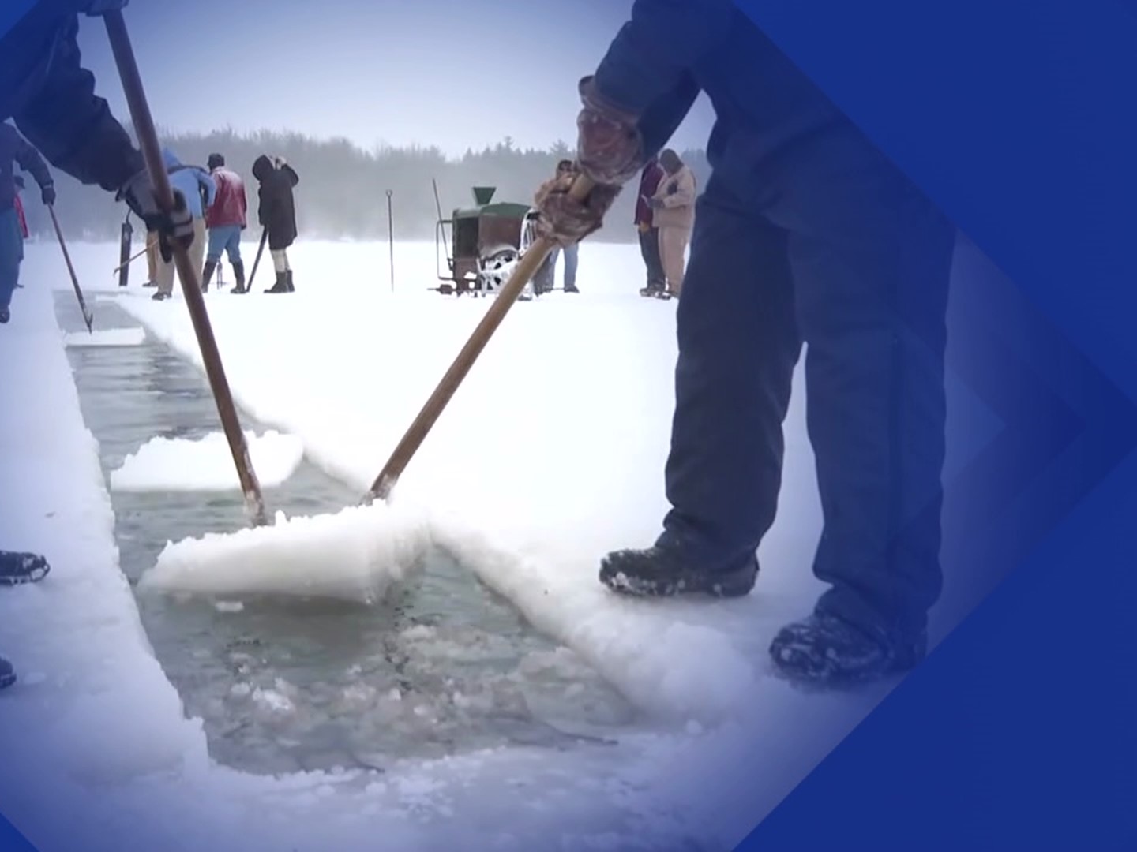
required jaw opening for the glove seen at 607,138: 0.12m.
